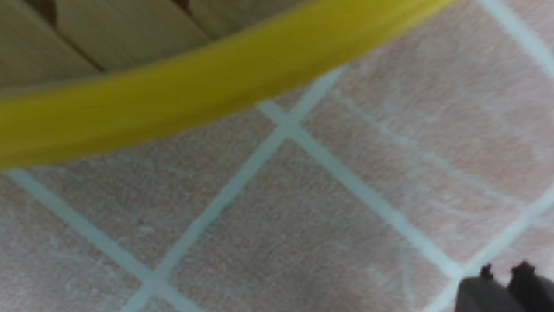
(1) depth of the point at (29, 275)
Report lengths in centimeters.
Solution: 14.3 centimeters
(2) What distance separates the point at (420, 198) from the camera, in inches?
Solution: 5.9 inches
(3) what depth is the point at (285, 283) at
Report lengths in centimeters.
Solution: 15.1 centimeters
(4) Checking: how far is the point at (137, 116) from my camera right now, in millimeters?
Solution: 116 millimeters
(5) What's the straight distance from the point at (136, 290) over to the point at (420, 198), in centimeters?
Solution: 6.3 centimeters
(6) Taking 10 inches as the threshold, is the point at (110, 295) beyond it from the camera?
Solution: no
